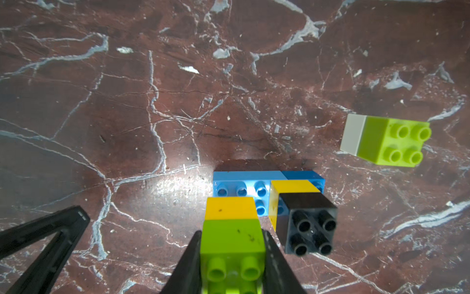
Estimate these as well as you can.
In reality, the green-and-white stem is 3 centimetres wide.
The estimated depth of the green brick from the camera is 8 centimetres.
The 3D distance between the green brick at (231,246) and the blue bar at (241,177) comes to 7 centimetres.
